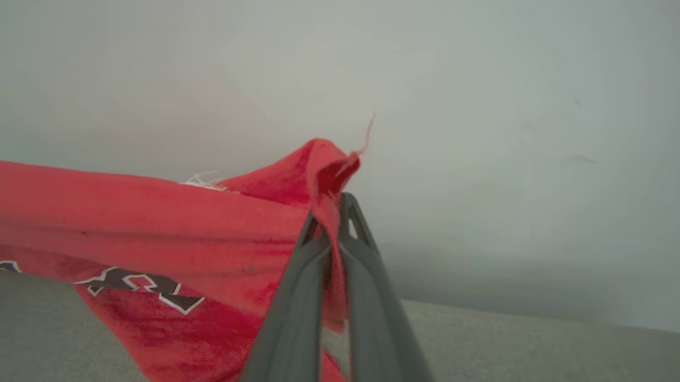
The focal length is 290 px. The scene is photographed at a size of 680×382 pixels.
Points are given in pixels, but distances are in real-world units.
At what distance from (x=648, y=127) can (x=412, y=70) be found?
19.0 centimetres

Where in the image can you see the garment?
[132,211]

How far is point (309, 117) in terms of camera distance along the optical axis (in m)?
0.253

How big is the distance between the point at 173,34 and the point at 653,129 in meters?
0.382

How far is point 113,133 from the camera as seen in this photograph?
29.5cm

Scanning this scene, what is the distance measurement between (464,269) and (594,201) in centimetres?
15.8

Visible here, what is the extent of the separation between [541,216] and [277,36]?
0.986 ft

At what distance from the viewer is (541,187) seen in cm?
27.1

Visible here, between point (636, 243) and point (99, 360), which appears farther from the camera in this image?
point (636, 243)

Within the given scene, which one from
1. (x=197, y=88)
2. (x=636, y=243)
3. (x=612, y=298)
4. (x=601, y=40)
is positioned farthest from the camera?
(x=612, y=298)

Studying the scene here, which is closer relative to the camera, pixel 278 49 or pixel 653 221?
pixel 278 49

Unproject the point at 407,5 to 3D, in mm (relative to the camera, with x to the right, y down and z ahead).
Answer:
(44, -122, 185)

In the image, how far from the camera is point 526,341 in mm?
219

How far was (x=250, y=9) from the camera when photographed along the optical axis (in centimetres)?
19.8

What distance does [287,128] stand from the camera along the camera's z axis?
0.264 metres

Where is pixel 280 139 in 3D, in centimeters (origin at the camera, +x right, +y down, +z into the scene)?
(-5.6, -4.9, 27.3)

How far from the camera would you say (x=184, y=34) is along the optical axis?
0.216m

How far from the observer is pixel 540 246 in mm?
327
